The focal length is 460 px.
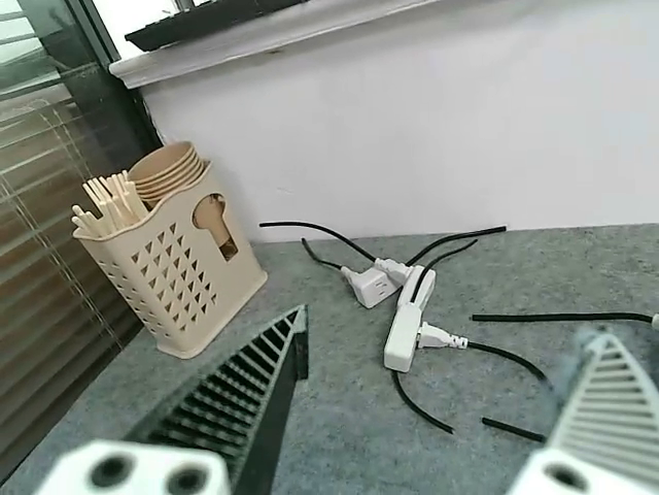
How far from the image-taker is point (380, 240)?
0.55 meters

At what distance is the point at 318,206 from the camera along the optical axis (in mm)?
567

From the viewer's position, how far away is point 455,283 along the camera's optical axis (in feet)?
1.46

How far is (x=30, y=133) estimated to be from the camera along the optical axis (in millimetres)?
469

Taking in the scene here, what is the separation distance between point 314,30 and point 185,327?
12.01 inches

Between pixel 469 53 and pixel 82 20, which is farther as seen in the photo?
pixel 82 20

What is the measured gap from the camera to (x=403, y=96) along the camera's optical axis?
1.460 ft

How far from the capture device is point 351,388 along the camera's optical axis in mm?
380

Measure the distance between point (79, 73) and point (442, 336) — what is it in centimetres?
45.7

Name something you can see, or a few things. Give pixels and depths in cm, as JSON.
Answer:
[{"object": "beige basket", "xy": [170, 272], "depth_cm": 44.4}, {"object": "small plug", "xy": [435, 336], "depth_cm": 37.0}]

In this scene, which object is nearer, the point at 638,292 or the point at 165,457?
the point at 165,457

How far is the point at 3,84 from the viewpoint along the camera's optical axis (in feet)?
1.46

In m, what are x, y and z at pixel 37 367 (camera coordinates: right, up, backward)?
(-0.306, -0.126, -0.490)

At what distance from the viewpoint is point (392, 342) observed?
361 millimetres

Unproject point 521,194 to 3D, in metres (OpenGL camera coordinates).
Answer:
(0.192, 0.053, -0.464)

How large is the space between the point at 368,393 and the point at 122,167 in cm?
39.4

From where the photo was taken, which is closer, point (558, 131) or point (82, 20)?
point (558, 131)

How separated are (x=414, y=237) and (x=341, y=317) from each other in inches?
5.54
